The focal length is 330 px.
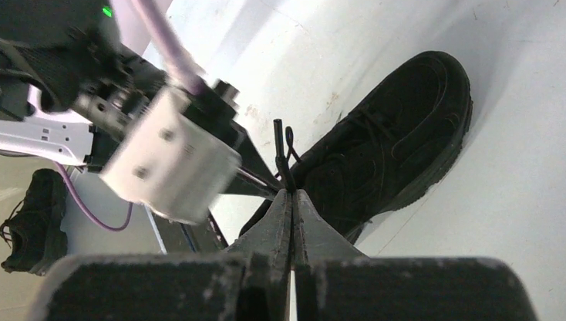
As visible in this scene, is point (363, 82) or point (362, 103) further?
point (363, 82)

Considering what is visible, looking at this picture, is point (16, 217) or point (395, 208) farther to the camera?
point (16, 217)

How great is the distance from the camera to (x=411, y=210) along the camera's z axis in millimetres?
343

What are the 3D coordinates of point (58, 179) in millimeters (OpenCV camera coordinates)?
(-610, 51, 917)

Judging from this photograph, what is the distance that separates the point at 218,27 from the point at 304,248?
0.596 meters

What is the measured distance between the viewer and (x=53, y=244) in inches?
33.12

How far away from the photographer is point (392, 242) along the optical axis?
35.0cm

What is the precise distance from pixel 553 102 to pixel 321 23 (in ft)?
0.950

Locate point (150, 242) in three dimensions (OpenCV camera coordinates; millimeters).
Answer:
(-245, 153, 625)

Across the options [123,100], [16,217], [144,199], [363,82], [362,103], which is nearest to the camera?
[144,199]

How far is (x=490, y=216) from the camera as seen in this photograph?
29.7 cm

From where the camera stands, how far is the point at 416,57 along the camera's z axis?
11.94 inches

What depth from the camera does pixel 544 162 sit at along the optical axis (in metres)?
0.277

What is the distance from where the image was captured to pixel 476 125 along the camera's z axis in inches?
12.39

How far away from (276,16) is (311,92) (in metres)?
0.155

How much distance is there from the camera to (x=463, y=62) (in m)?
0.331

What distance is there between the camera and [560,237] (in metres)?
0.264

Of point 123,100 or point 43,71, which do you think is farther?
point 123,100

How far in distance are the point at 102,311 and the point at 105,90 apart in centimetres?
20.5

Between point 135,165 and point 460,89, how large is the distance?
269 millimetres

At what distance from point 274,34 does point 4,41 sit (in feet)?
1.325

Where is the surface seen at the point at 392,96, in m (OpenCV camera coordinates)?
(0.100, -0.058, 0.299)

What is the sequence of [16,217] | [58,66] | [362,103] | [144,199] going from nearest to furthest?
[144,199], [58,66], [362,103], [16,217]
